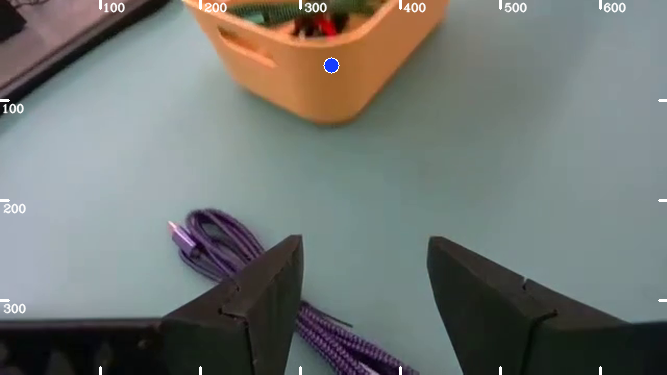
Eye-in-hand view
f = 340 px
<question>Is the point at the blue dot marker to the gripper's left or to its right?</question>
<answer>left</answer>
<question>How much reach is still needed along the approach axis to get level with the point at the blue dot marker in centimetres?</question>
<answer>10.2 centimetres</answer>
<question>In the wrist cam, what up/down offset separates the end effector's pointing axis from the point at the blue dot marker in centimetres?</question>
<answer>5.7 centimetres up</answer>
